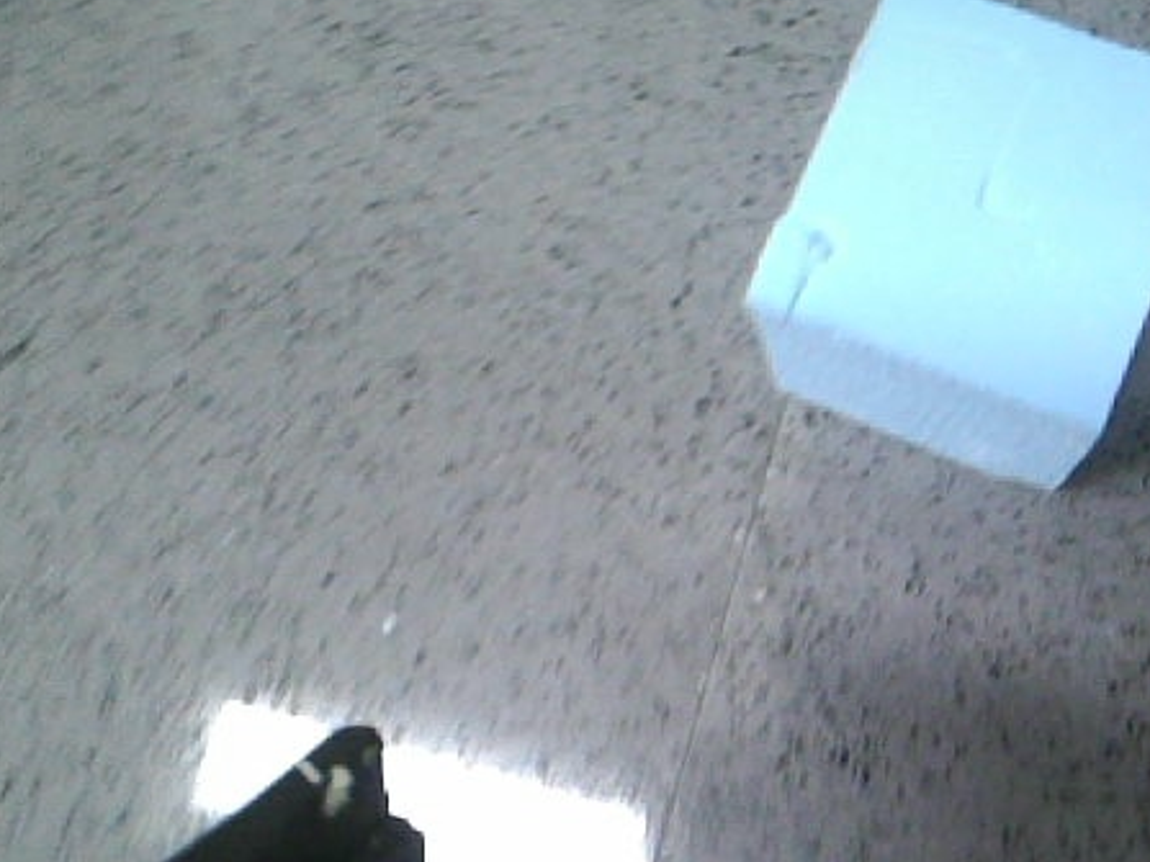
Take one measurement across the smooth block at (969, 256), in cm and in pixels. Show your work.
Actual size ≈ 7.8 cm
Edge pixels: (891, 432), (1071, 30)
Apparent size = √((1071 − 891)² + (432 − 30)²) = 440 px
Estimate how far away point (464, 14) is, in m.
0.282
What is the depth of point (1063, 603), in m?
0.246
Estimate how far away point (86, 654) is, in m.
0.262
